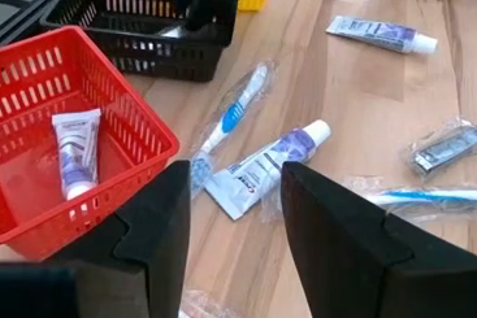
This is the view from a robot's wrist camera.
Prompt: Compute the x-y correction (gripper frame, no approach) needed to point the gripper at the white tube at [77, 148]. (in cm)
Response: It's 9.3 cm left and 6.5 cm down.

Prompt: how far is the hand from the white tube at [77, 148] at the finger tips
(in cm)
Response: I estimate 19.7 cm.

